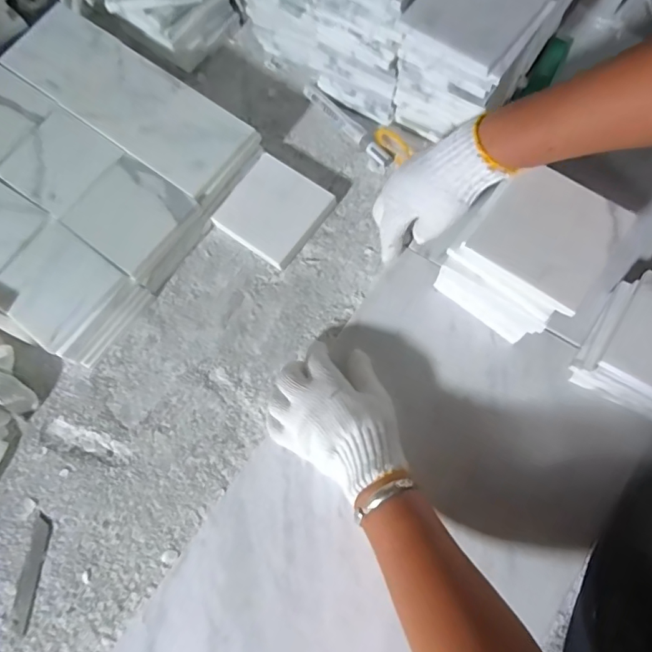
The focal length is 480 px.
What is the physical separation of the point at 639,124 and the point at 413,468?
32.5 cm

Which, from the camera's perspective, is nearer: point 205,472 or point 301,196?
point 205,472

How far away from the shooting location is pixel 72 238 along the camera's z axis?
502 mm

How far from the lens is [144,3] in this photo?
1.731ft

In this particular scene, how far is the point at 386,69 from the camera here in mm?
505

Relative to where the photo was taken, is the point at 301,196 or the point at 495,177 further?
the point at 301,196

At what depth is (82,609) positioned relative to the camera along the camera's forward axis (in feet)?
1.481

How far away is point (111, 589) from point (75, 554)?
0.161ft

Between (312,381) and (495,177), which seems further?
(312,381)

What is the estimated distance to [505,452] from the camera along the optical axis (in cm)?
44.3

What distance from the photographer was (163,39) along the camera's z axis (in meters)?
0.581

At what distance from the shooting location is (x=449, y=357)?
1.577ft

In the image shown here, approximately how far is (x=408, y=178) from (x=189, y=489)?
361mm

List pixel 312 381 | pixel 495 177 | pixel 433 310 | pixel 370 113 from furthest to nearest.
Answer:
pixel 370 113
pixel 433 310
pixel 312 381
pixel 495 177

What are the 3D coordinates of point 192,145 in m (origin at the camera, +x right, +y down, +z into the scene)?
(-0.139, -0.190, 0.523)

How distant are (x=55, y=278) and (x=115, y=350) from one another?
0.090 meters

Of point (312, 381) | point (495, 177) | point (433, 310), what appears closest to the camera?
point (495, 177)

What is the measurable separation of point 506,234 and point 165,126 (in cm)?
37.7

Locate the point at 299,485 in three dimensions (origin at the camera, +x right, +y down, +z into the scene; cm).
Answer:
(-2.5, 15.3, 45.8)

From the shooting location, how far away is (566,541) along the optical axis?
0.412m

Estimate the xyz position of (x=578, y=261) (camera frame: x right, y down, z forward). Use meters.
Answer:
(0.199, -0.050, 0.371)

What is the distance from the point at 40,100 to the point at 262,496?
1.602 ft

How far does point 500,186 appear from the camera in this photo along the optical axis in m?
0.401
